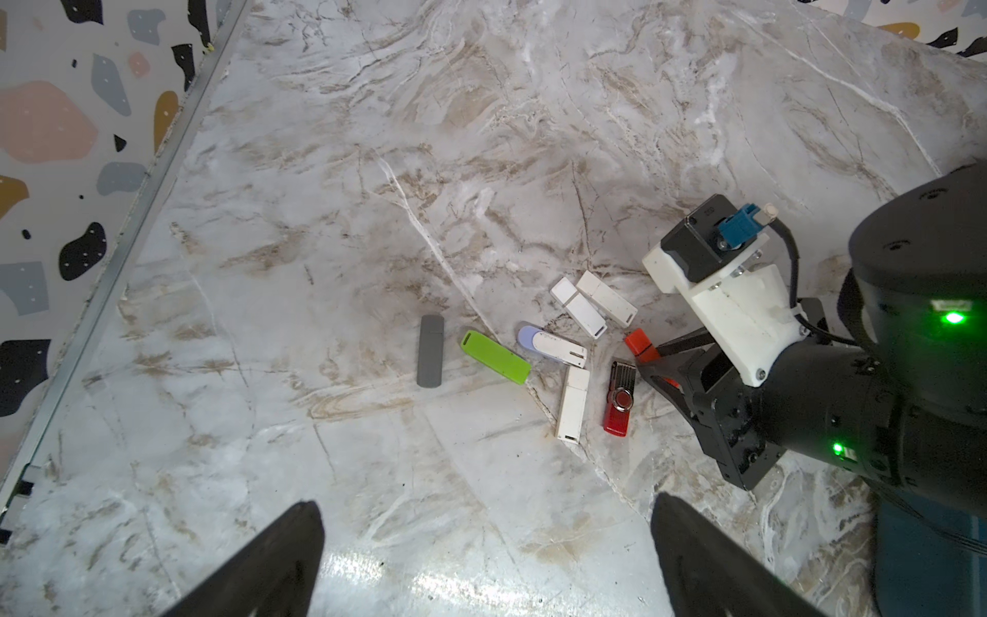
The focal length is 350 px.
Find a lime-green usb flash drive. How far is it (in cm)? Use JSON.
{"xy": [478, 345], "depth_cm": 27.3}
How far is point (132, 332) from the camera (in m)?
0.253
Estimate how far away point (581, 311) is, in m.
0.291
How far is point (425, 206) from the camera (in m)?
0.300
